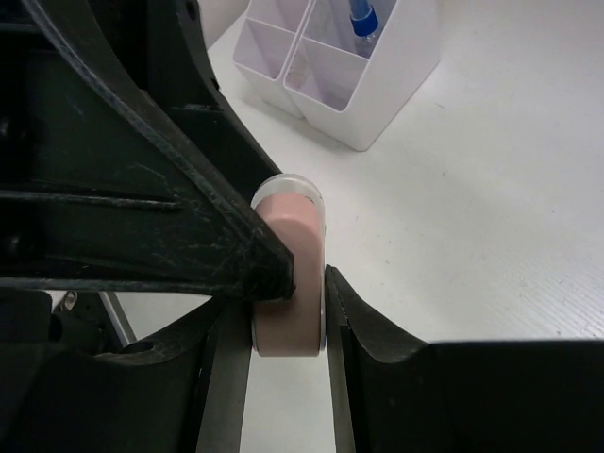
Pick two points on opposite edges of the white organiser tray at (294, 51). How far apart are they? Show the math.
Actual span ~ 20.5 cm
Edge pixels: (245, 75), (427, 75)
Apparent span = 427 - 245 = 182 px
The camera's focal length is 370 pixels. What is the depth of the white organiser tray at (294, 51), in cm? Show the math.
Depth = focal length * actual span / apparent span = 370 * 20.5 / 182 = 41.7 cm
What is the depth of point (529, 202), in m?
0.313
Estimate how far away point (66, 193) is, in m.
0.095
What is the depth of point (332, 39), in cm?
40.5
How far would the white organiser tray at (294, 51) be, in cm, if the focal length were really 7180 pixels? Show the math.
Depth = focal length * actual span / apparent span = 7180 * 20.5 / 182 = 808.7 cm
